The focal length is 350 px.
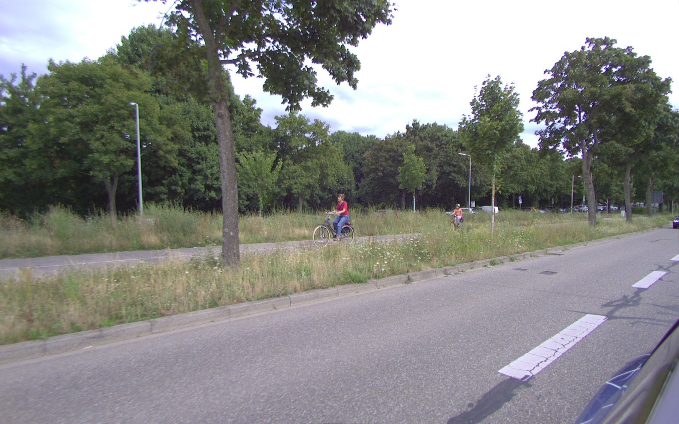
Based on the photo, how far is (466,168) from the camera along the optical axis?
47525mm

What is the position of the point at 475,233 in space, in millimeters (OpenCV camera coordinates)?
(5087, 902, 12702)

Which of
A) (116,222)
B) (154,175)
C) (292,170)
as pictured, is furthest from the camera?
(292,170)

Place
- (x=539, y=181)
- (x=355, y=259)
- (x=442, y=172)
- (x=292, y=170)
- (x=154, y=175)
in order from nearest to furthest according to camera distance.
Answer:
(x=355, y=259) < (x=154, y=175) < (x=292, y=170) < (x=442, y=172) < (x=539, y=181)

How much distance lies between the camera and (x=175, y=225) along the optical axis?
11621mm

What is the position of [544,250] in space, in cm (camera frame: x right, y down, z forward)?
(743, 145, 1242)

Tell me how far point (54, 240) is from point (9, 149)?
23.4 meters

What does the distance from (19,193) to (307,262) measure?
26.6 metres

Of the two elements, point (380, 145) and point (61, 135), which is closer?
point (61, 135)

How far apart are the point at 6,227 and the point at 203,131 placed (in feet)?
58.9

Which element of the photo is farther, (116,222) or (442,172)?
(442,172)

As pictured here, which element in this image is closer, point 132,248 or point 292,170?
point 132,248

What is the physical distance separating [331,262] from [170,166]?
21090 mm

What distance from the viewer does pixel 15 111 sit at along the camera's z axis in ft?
77.5

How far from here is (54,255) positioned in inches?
342

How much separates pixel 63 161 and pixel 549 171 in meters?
75.8

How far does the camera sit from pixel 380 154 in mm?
39293

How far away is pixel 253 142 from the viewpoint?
94.0 feet

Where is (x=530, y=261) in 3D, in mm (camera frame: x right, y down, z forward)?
(5646, 1491, 10112)

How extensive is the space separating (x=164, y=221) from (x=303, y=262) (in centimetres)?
666

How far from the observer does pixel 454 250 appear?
10.5 meters

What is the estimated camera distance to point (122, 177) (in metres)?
24.2

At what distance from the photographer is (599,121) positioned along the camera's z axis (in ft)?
71.1
